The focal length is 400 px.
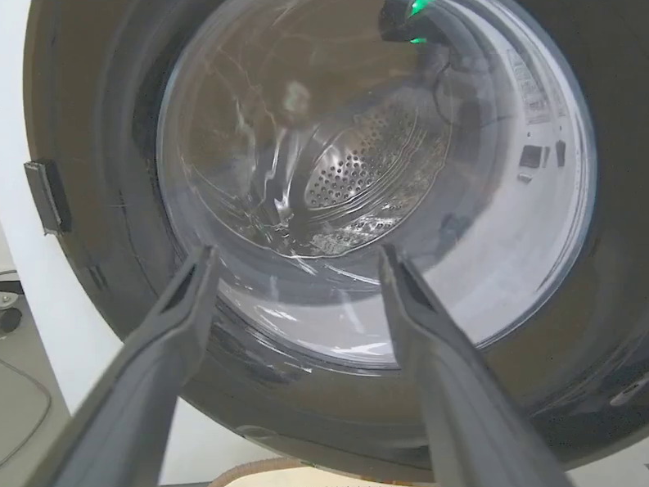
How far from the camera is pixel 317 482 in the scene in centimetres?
47.4

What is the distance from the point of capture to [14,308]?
86.3cm

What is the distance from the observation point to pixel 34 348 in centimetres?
81.5

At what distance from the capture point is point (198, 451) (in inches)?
20.33

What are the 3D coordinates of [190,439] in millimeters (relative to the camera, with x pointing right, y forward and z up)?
(-171, 502, -248)

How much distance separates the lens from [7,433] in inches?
25.22

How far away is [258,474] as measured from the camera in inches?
17.83

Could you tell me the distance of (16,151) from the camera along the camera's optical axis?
0.313m

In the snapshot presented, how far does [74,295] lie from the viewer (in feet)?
1.267

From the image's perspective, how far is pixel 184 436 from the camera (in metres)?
0.500
